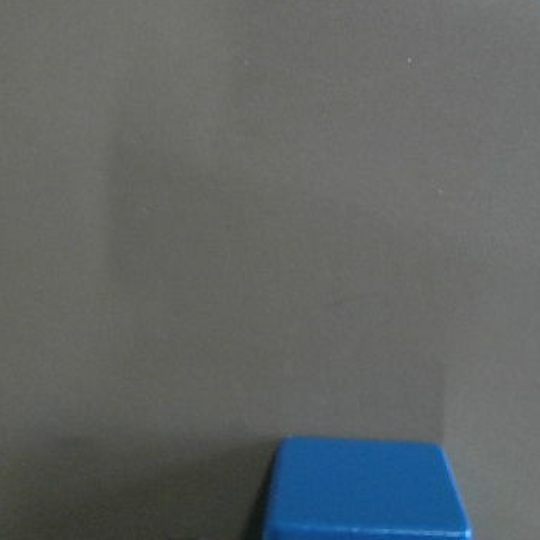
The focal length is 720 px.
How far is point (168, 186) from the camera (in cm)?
21.4
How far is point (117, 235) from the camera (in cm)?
21.4
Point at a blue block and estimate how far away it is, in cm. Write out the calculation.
Position in the image: (342, 505)
Edge pixels: (272, 488), (455, 488)
Span in the image = 455 - 272 = 183 px
Physical span ≈ 4.9 cm
Depth = focal length · physical span / span in the image = 720 · 4.9 / 183 = 19.3 cm
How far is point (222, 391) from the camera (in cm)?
21.7
